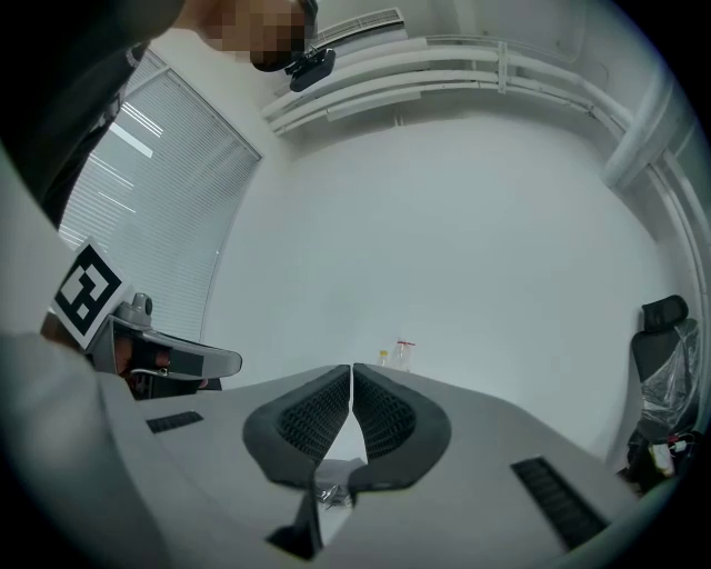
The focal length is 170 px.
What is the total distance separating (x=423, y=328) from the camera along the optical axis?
646 millimetres

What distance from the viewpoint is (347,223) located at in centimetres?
95.3

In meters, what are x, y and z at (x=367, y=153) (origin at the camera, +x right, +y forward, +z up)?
(0.109, 1.105, 0.975)

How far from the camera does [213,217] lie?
899 millimetres

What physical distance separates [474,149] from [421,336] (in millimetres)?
1217

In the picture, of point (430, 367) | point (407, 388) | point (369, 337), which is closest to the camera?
point (407, 388)

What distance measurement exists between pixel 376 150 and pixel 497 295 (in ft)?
4.082

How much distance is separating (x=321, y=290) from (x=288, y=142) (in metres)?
1.736

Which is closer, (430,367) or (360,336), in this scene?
(430,367)

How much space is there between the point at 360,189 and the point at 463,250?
72.2cm

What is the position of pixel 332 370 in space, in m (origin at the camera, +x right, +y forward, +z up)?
(-0.012, 0.095, -0.055)

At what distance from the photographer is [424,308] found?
2.187 ft

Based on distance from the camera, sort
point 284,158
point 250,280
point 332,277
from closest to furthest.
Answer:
point 332,277
point 250,280
point 284,158

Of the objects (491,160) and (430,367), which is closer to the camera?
(430,367)

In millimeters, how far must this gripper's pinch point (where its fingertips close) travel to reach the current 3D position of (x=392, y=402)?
48

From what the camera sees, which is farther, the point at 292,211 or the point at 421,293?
the point at 292,211

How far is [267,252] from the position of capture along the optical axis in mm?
1132

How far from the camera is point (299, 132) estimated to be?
5.142 ft

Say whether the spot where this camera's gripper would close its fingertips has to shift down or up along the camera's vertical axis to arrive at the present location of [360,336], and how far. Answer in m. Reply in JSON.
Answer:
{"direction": "down", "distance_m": 0.194}

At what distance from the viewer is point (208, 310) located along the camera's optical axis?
855 millimetres

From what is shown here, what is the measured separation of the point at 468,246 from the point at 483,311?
29.8cm

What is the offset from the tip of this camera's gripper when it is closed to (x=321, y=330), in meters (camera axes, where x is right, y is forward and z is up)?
(-0.148, 0.698, -0.193)

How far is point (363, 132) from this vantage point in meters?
1.236

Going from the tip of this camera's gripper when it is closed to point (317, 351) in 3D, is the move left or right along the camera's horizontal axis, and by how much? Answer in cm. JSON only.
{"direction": "left", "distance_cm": 16.8}

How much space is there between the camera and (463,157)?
2.624ft

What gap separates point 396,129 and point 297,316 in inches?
63.75

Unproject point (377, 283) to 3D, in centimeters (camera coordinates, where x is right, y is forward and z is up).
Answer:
(11.3, 77.5, -1.4)
